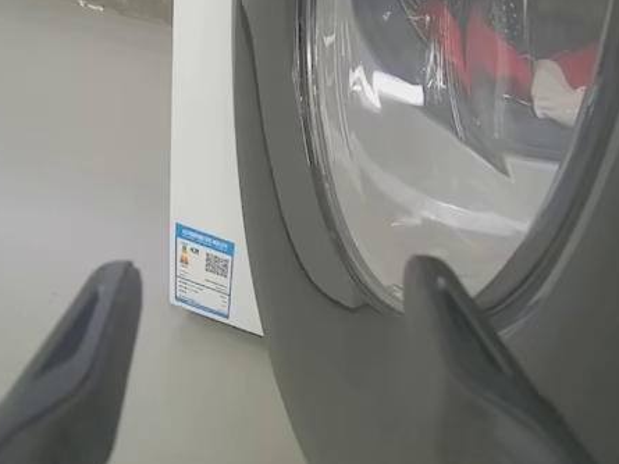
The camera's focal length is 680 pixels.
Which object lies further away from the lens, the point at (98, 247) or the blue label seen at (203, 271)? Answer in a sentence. Measured from the camera, the farther of the point at (98, 247) and the blue label seen at (203, 271) is the point at (98, 247).
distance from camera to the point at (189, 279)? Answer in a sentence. The range from the camera to the point at (189, 279) is 70.9 centimetres.
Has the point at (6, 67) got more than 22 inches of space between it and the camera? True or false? True.
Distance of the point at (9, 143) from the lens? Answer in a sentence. The camera sees the point at (9, 143) at a depth of 94.7 centimetres.
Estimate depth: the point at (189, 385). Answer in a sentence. The z-distance from the camera to the point at (189, 385) is 68.6 centimetres.
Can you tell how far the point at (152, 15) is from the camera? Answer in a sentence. The point at (152, 15) sits 127.3 centimetres from the camera.
